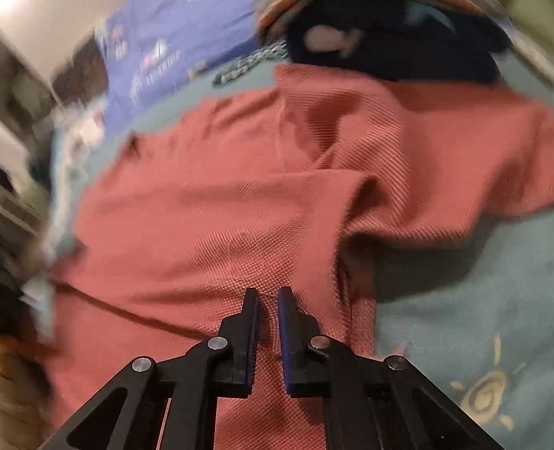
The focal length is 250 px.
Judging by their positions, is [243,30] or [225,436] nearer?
[225,436]

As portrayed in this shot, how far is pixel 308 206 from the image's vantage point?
124 millimetres

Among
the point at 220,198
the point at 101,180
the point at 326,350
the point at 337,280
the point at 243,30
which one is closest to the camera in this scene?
the point at 326,350

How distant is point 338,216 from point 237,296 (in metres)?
0.062

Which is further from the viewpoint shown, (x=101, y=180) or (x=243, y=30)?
(x=243, y=30)

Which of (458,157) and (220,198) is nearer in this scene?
(458,157)

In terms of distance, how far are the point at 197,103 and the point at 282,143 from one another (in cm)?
17.2

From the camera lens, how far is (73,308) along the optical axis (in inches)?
7.11

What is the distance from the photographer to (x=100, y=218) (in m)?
0.231

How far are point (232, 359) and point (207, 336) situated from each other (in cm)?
5.1

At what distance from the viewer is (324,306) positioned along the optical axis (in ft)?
0.311

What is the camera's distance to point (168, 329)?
12.8 cm

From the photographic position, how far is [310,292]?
0.100 m

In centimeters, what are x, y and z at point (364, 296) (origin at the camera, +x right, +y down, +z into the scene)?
(3.7, 2.9, 9.6)

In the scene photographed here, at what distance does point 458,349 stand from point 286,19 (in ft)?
0.698

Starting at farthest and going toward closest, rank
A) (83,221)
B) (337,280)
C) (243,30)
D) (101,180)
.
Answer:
(243,30)
(101,180)
(83,221)
(337,280)

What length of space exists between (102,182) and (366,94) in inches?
12.97

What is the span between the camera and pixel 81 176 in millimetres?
696

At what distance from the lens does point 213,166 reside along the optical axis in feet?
0.596

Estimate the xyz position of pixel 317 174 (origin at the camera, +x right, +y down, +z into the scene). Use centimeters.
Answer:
(2.1, -2.6, 12.5)

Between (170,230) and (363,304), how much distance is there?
13.5cm

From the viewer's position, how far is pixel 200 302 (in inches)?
4.95

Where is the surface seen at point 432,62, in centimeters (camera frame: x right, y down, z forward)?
(12.0, -12.5, 13.2)
